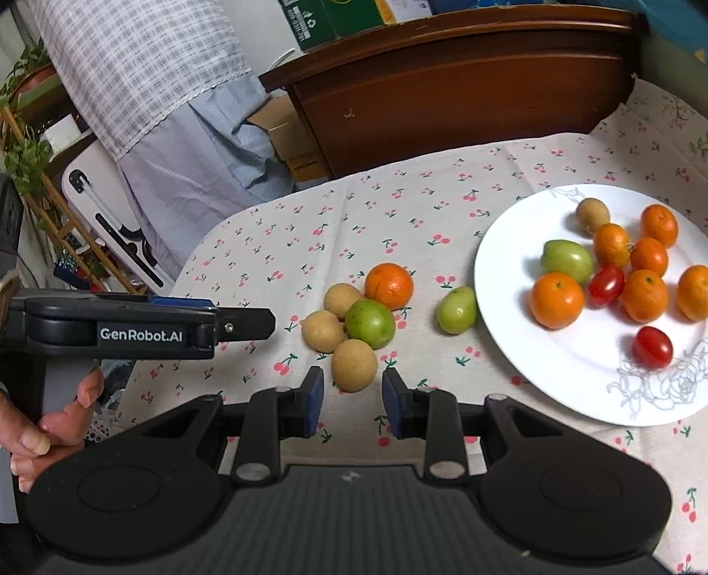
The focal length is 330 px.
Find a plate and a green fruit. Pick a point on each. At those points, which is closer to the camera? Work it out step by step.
Plate: at (583, 364), depth ≈ 14.1 cm
Green fruit: at (455, 314), depth ≈ 18.7 cm
Compare the depths: 14.1 < 18.7
Closer: plate
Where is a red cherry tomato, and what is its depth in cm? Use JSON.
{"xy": [606, 286], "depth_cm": 15.2}
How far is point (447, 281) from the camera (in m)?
0.228
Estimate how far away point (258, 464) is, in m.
0.059
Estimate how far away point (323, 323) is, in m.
0.215
